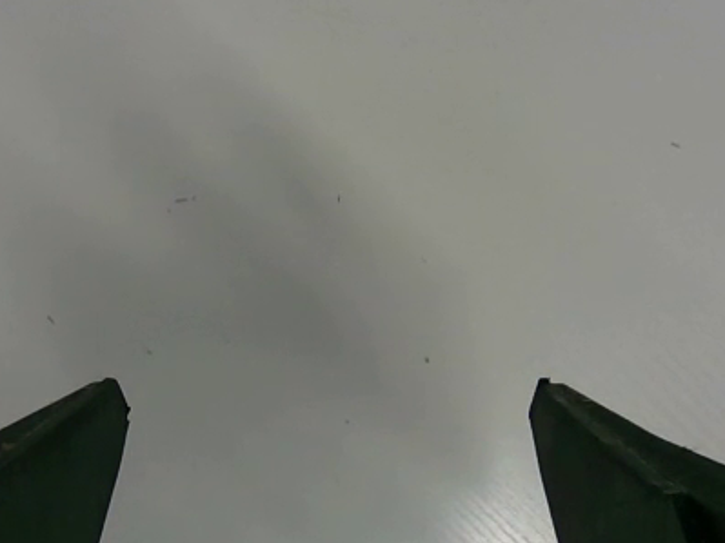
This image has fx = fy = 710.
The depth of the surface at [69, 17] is 0.31 metres.
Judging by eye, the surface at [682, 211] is 0.29 metres from the camera.
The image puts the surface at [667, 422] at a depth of 0.27 metres.
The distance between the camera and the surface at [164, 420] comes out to 0.28 metres.
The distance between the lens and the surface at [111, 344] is 0.28 metres.
